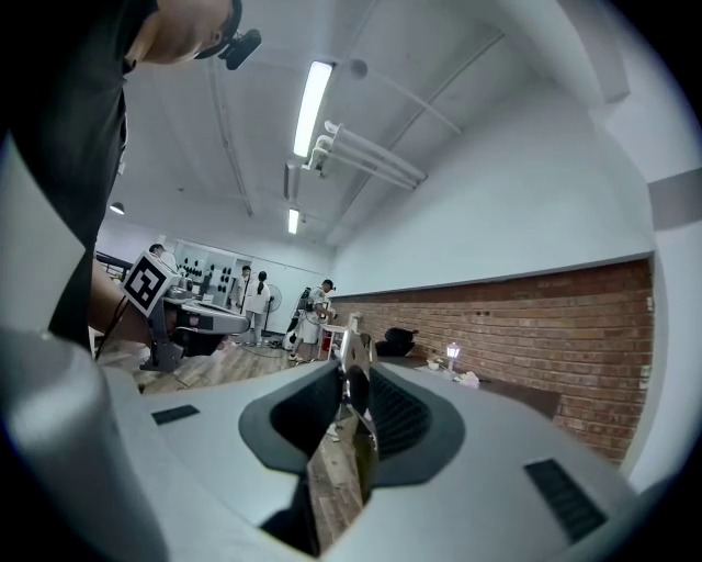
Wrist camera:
Q: Is the camera more than 2 ft away from the point at (460, 217)?
A: Yes
Q: How far does the camera sit from the point at (411, 298)?
A: Around 6 ft
Q: Roughly how much farther back than the point at (349, 159) is the point at (354, 213)?
A: Around 5 ft
Q: How far does the point at (421, 270) lie from the point of view of this shot?
A: Around 5 ft
Q: Let me know the depth of the point at (258, 203).
A: Around 12 ft
Q: Between the point at (411, 298) and the point at (460, 217), what's the distance?
A: Around 3 ft
Q: Range to the point at (203, 222)?
A: Around 12 ft
